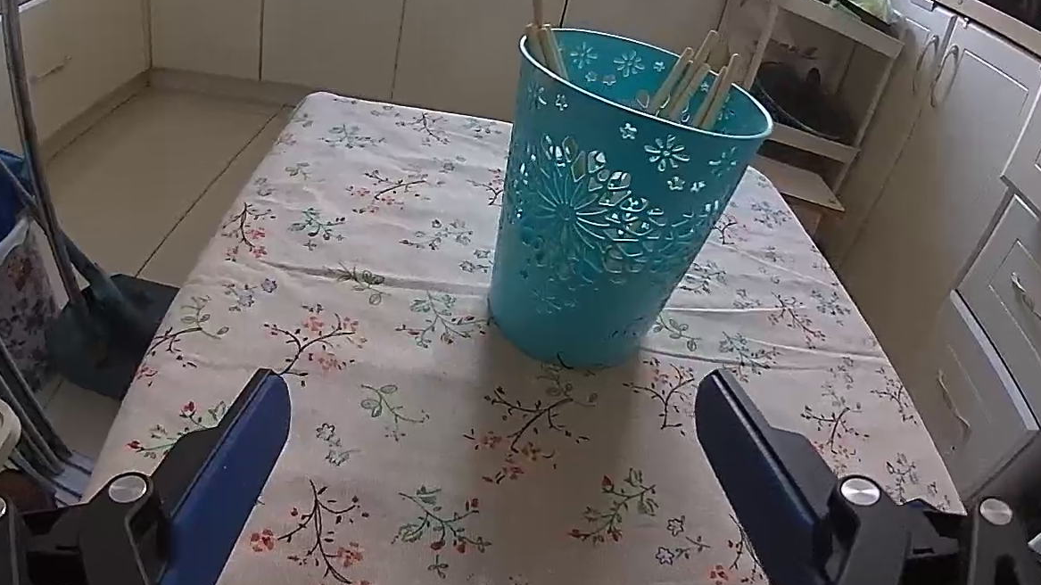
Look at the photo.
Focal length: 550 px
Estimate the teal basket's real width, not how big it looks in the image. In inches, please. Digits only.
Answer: 4.3
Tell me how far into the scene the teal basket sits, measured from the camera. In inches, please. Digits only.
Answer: 9.2
